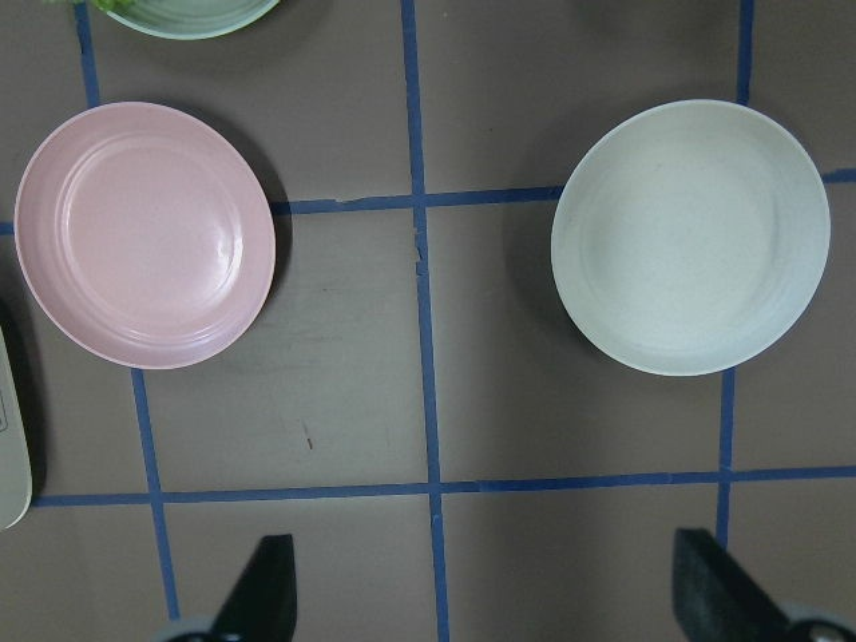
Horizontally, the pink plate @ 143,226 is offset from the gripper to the left.
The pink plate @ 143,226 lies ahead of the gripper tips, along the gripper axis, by 13.1 inches.
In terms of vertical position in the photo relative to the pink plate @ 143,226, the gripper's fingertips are further down.
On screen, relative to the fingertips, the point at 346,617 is lower.
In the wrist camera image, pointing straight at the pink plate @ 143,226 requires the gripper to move up.
